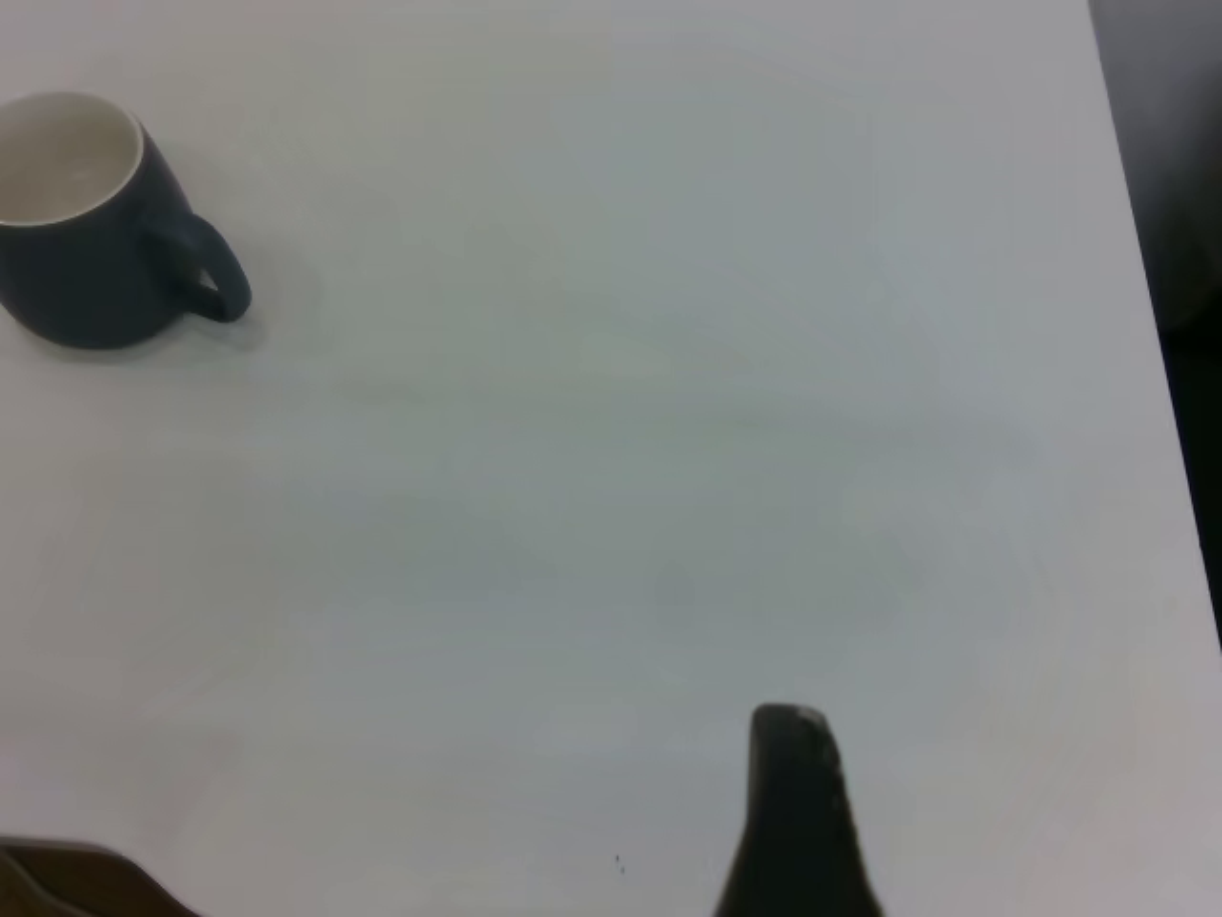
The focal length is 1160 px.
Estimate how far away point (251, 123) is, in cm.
63.1
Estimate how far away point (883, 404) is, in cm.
55.1
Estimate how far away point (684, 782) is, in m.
0.47
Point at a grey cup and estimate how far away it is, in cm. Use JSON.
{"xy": [84, 226], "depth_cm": 48.8}
